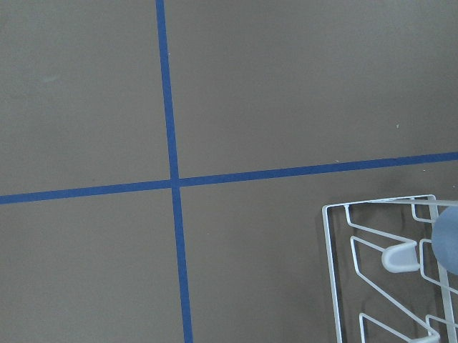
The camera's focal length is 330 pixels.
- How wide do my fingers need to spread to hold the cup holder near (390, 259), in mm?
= 26
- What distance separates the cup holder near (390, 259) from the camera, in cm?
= 23.9
